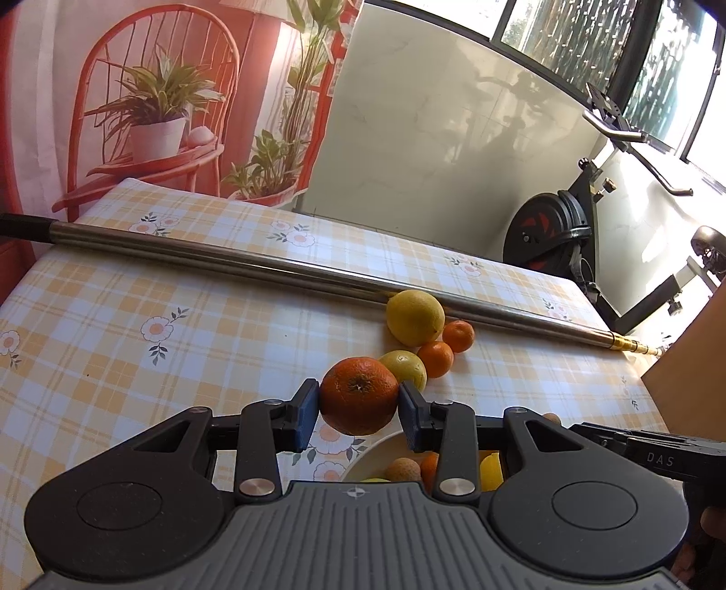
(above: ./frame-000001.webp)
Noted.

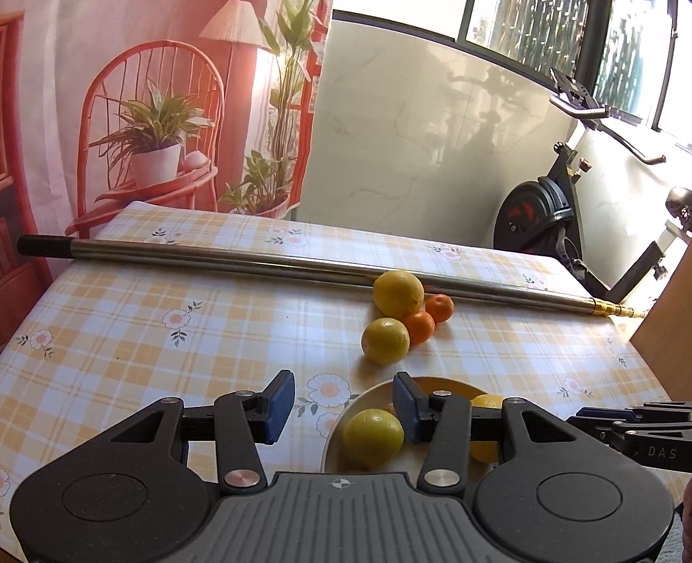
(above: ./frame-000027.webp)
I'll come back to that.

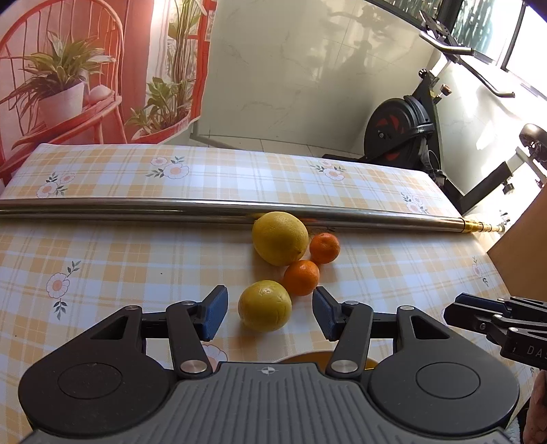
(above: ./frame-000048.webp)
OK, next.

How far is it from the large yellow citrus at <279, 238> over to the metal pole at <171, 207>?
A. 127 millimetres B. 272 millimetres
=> A.
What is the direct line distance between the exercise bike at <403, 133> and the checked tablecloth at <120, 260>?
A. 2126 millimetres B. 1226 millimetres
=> B.
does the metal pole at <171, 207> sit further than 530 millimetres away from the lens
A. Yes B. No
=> B.
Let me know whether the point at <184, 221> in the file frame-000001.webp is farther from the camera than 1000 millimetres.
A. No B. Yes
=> A.
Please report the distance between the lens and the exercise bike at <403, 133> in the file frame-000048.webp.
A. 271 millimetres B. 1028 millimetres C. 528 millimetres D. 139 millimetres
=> B.
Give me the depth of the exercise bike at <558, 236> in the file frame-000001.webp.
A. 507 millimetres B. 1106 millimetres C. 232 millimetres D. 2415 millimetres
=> B.
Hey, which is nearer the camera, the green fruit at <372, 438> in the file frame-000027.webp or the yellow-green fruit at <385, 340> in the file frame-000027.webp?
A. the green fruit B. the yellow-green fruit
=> A.
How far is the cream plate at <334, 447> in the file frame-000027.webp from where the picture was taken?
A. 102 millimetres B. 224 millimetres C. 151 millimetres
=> B.
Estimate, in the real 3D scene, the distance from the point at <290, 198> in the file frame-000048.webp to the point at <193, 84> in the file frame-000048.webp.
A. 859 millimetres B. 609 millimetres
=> A.
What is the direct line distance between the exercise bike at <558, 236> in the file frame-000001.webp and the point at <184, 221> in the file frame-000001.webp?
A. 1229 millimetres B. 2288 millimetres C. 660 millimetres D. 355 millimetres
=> A.
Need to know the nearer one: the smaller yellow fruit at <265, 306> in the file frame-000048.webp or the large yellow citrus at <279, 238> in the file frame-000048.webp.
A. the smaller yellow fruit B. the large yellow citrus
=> A.
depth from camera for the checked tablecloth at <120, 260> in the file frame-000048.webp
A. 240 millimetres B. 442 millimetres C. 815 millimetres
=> A.
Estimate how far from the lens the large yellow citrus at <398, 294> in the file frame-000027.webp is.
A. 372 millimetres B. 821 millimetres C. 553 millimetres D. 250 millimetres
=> A.
